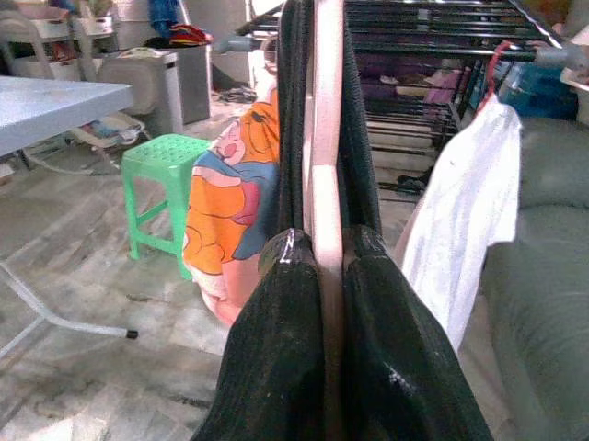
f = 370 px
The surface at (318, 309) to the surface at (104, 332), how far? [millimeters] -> Looks like 1211 millimeters.
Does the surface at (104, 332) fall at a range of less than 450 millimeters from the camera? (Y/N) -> N
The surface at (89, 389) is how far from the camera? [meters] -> Looks like 0.987 meters.
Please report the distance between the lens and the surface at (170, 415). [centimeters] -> I'd say 92.8 centimeters.
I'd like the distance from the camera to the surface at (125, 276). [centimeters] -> Approximately 136.3 centimeters.
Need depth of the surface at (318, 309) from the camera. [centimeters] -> It's about 6.6 centimeters away.
